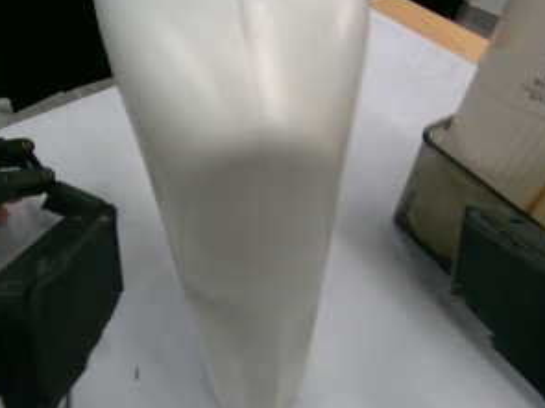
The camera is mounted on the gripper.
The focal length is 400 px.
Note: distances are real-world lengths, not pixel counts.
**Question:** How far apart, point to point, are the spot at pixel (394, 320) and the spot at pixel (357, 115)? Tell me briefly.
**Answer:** ~18 cm

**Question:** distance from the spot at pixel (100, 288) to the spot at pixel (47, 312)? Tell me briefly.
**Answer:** Just about 2 cm.

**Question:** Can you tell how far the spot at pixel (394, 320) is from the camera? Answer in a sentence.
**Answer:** It's 23 cm away.

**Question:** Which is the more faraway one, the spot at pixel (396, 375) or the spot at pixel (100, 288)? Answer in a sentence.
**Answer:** That would be the spot at pixel (396, 375).

